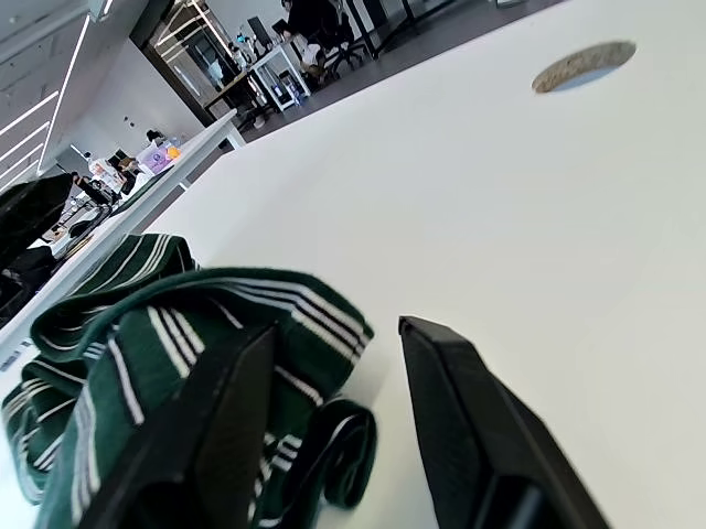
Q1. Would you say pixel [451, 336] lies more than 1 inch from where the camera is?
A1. yes

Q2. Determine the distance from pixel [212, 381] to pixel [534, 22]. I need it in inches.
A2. 18.1

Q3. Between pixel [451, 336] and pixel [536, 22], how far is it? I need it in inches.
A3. 16.6

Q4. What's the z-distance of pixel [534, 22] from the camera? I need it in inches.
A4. 13.5

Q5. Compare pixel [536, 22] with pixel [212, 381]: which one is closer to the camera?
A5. pixel [212, 381]

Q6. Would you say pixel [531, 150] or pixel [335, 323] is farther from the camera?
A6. pixel [531, 150]

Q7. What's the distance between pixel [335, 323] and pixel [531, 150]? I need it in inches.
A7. 7.5

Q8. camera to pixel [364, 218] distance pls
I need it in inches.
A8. 10.5

